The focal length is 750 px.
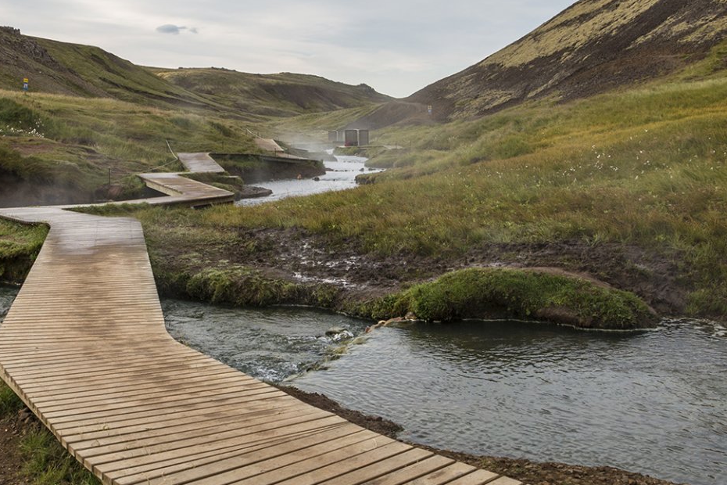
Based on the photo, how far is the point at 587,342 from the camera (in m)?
12.5

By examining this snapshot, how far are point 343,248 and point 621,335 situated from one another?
7.15 meters

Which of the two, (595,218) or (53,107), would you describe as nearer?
(595,218)

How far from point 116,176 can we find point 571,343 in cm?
2678

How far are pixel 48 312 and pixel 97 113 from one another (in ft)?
137

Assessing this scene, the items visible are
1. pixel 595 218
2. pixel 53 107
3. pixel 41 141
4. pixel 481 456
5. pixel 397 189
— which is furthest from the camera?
pixel 53 107

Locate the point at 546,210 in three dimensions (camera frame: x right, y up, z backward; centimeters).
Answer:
(426, 77, -1836)

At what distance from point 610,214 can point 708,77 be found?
1314 inches

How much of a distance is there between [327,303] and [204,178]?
70.0 feet

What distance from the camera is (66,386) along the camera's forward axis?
25.9 ft

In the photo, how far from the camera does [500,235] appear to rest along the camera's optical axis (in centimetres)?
1713

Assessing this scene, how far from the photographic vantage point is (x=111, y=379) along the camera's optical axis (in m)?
8.20

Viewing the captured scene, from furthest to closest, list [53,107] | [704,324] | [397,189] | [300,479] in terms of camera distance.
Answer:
1. [53,107]
2. [397,189]
3. [704,324]
4. [300,479]

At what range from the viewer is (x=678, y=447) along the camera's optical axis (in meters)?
8.54

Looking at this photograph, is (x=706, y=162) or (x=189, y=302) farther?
(x=706, y=162)

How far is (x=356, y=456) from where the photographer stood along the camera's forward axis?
20.9ft

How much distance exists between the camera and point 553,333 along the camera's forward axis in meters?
13.0

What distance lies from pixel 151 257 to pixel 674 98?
25.6 meters

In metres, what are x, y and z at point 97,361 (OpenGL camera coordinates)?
(-3.20, -1.44, -8.86)

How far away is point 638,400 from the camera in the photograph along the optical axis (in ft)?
32.5

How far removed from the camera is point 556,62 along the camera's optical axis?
3166 inches

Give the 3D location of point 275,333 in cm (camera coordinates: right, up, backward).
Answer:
(-156, -159, -1321)

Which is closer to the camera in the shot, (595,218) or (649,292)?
(649,292)
